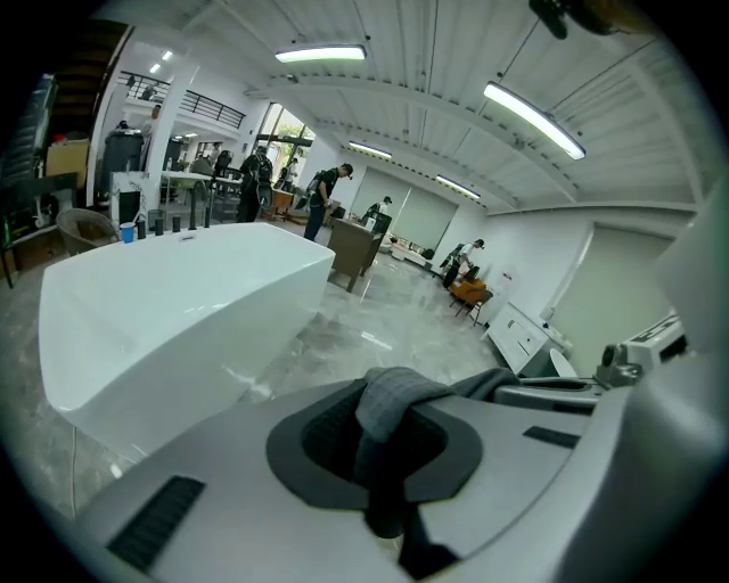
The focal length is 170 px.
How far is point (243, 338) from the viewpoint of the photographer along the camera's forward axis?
0.54 meters

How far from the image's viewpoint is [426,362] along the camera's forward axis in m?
1.46

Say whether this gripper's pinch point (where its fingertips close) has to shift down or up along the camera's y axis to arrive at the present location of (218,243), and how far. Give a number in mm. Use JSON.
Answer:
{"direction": "up", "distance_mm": 316}

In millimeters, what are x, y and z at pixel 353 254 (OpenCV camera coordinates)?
(-165, -437, 1879)

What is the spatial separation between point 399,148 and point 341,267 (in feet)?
11.20

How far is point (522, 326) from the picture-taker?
5.761 feet

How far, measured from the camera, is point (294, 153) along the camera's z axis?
4.19m

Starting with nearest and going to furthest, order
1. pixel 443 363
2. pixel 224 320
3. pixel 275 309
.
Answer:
pixel 224 320 → pixel 275 309 → pixel 443 363

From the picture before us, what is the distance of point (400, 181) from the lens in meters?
4.41

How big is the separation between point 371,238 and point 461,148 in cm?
280.0

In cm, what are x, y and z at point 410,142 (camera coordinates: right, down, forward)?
(94.1, -338.9, 306.6)

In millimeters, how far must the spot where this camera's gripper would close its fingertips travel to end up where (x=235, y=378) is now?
768

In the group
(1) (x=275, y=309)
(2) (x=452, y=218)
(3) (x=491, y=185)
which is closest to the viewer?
(1) (x=275, y=309)

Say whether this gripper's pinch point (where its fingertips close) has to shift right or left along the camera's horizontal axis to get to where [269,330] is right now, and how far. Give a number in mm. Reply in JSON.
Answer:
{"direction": "left", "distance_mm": 468}

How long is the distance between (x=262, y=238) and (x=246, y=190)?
2.43 m

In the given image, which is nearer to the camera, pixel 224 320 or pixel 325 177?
pixel 224 320

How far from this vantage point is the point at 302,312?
107.5 centimetres

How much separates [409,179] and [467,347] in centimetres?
463.1

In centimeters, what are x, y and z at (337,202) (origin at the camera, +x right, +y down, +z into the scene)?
(-96.3, -287.0, 495.7)

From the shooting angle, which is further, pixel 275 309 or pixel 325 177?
pixel 325 177

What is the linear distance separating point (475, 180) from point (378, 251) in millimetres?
3247

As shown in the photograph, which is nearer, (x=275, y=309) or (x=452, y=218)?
(x=275, y=309)

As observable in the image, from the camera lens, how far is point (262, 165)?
7.536 ft

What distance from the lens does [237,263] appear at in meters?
0.62

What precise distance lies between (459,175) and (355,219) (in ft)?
10.20

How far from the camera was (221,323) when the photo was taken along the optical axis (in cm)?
40.6

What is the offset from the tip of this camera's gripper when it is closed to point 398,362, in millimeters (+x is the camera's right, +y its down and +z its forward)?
(231, 506, 1216)
